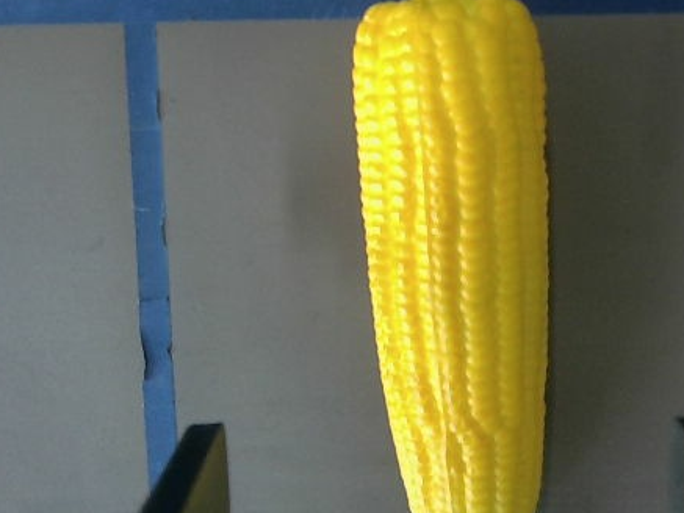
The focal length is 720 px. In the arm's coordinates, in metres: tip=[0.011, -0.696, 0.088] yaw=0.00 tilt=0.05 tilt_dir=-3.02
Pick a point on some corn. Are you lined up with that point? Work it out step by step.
Corn: at (450, 77)
Going straight down, the gripper lands at: (439, 380)
Offset right in the image: about 0.003 m
Offset up in the image: about 0.080 m
Image right, in the arm's axes = (cos(yaw), sin(yaw)) = (cos(0.00), sin(0.00)) = (1.000, 0.000)
Image up, in the arm's axes = (-sin(yaw), cos(yaw)) = (0.000, 1.000)
Move = offset right * image right + offset up * image up = 0.003 * (1.000, 0.000) + 0.080 * (0.000, 1.000) = (0.003, 0.080) m
Target = tip + move = (0.011, -0.696) + (0.003, 0.080) = (0.014, -0.616) m
Distance to move = sqrt(0.003^2 + 0.080^2) = 0.080 m
Lined up (within 0.02 m)? 0.080 >= 0.02, so no
